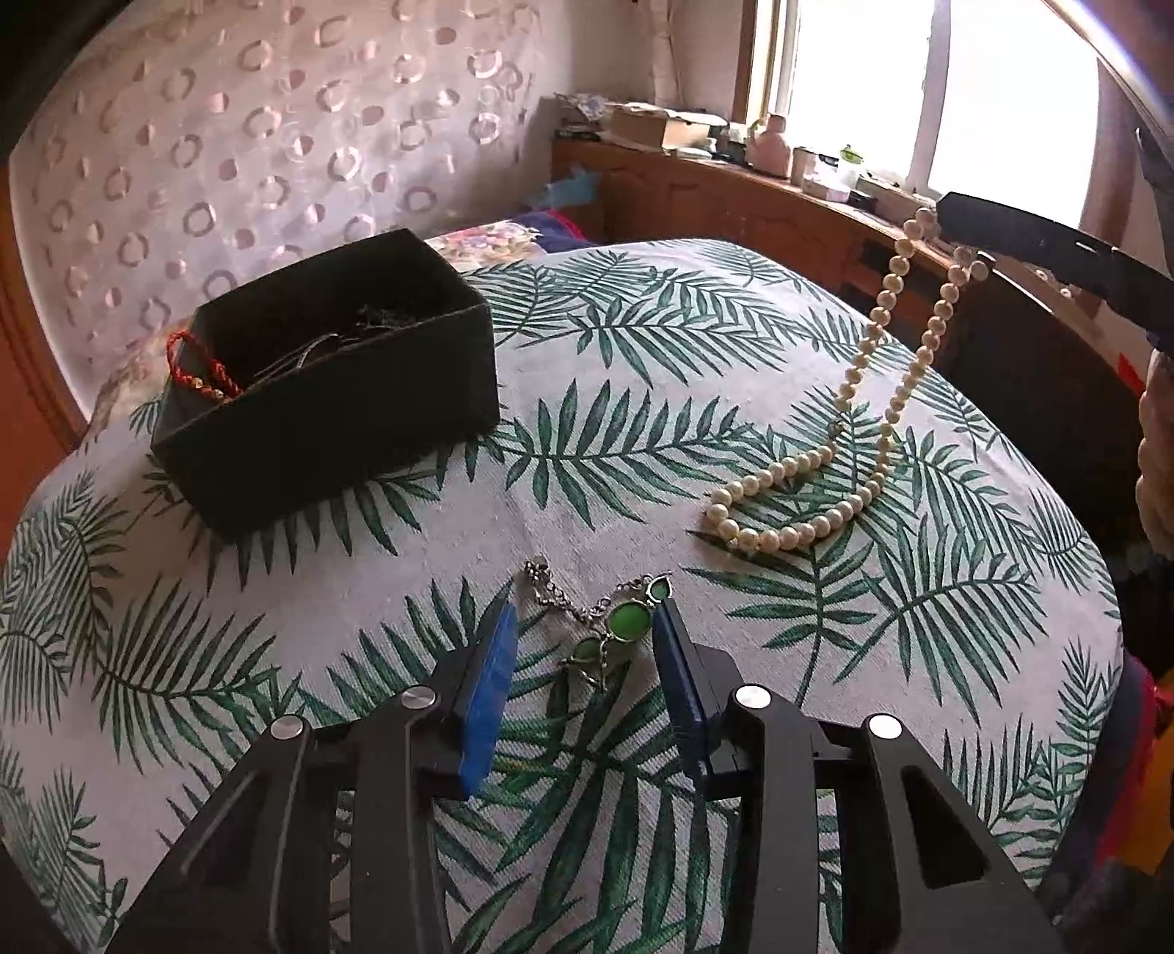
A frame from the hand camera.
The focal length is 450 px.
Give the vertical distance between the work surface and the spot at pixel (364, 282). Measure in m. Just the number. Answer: 0.035
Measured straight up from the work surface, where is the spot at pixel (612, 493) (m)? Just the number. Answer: 0.000
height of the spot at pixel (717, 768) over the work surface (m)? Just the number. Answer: 0.049
